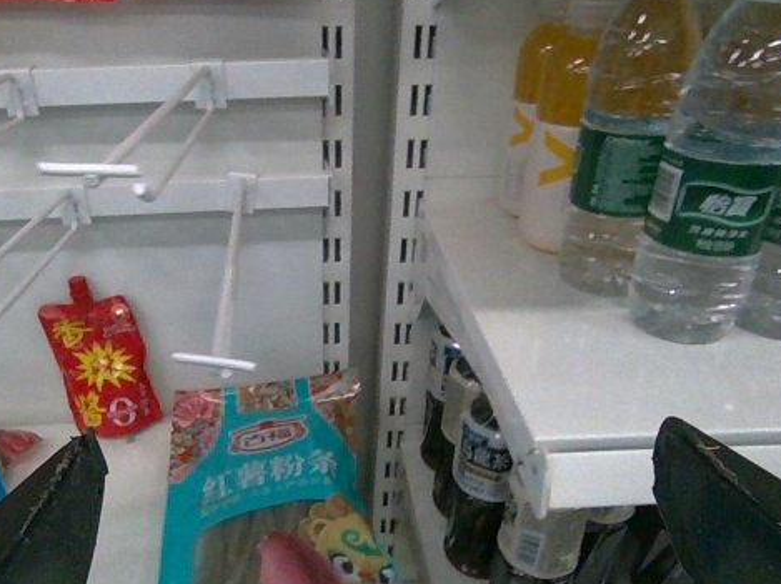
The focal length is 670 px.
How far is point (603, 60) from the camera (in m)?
0.41
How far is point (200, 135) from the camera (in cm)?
58.2
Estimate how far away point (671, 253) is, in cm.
39.1
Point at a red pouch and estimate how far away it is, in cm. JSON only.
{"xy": [94, 333], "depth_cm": 66.4}
